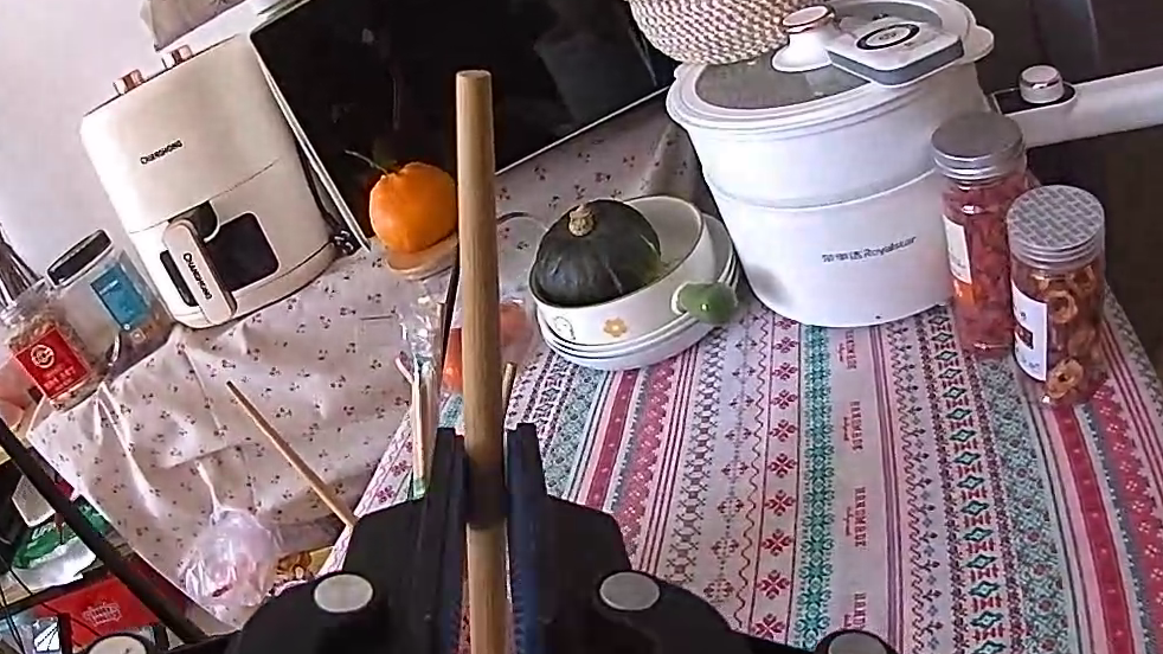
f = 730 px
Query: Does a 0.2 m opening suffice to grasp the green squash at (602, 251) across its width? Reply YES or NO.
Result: YES.
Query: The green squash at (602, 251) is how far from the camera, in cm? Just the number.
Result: 54.7
